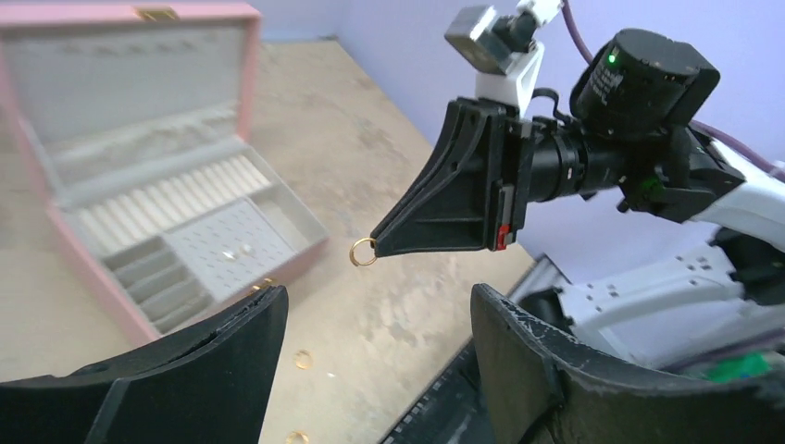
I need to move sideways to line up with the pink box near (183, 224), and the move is 22.4cm to the left.
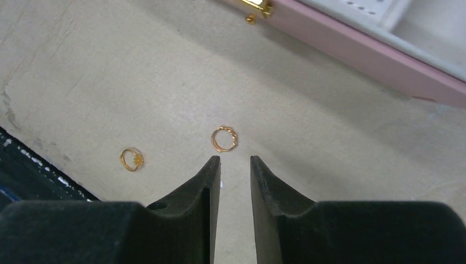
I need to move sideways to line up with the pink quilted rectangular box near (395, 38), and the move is 5.6cm to the right.
